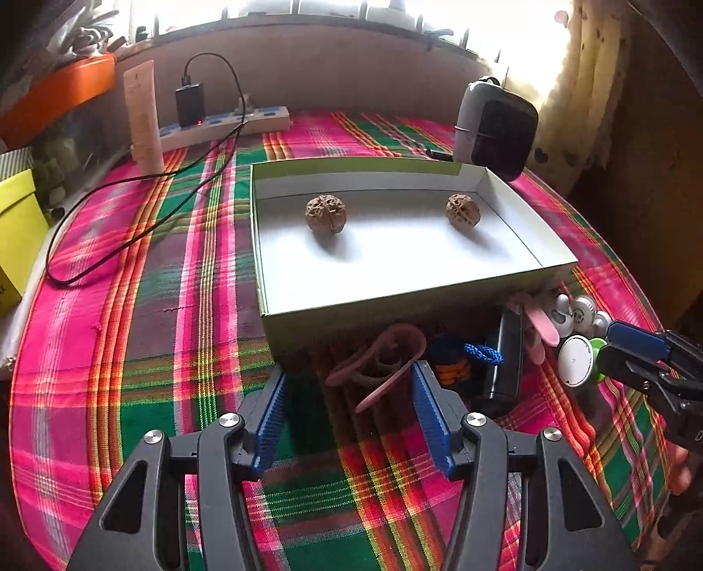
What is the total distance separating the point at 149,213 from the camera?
191mm

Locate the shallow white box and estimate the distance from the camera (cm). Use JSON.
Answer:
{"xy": [273, 246], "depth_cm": 17.5}

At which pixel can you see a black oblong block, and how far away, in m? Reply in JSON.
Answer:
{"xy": [505, 355], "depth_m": 0.117}

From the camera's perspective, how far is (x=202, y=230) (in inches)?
7.21

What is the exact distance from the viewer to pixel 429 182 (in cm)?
24.3

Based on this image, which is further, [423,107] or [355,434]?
[423,107]

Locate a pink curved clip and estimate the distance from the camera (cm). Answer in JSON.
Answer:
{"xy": [382, 355], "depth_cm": 12.7}

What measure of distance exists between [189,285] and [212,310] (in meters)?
0.029

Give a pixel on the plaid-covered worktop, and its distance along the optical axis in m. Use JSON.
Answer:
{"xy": [145, 351], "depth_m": 0.118}

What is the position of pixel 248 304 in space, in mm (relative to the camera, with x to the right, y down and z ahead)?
(-59, 4, 147)

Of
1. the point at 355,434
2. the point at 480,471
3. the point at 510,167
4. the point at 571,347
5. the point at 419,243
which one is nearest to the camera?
the point at 480,471

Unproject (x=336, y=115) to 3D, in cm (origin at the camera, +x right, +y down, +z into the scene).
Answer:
(-2.8, -33.8, 41.8)

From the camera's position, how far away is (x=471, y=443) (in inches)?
2.70

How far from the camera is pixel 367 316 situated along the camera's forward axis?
125mm

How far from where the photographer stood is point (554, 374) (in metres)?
0.140

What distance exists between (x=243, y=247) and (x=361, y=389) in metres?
0.123

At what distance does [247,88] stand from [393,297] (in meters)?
0.517

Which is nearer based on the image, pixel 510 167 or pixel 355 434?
pixel 355 434

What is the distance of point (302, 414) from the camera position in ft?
0.375

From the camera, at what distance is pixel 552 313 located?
0.485 ft

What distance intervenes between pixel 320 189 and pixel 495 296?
16.3cm
